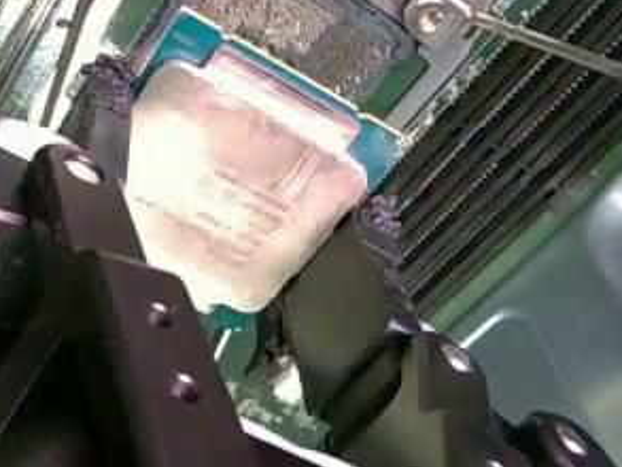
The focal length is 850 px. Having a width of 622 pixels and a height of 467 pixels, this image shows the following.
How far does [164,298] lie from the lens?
0.087 metres

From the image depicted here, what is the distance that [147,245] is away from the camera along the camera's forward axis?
0.492 ft

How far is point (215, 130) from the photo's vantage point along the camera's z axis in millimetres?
139

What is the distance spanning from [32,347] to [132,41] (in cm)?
10.8

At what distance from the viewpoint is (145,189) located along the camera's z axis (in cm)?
14.3

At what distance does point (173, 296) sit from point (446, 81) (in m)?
0.126

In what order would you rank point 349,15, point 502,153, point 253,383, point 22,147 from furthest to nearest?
point 253,383
point 502,153
point 349,15
point 22,147

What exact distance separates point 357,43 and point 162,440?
0.443ft

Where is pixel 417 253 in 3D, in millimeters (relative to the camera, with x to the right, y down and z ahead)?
(26, 5, 224)

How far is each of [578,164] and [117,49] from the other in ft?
0.366

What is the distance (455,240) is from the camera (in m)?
0.223

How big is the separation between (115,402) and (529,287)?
0.171 meters

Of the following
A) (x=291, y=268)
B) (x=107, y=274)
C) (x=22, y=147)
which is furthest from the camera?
(x=291, y=268)

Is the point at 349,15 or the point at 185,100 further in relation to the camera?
the point at 349,15

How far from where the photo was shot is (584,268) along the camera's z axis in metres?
0.218

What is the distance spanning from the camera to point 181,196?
14.5 cm

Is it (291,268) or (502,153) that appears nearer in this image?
(291,268)

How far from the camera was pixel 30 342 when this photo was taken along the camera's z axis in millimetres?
92

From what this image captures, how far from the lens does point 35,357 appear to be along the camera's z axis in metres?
0.089

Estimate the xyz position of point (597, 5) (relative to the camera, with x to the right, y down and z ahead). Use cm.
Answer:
(6.0, -4.9, 19.3)

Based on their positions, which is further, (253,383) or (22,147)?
(253,383)

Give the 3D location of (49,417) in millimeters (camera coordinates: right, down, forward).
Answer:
(-24, 17, 76)

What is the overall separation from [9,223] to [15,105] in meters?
0.100
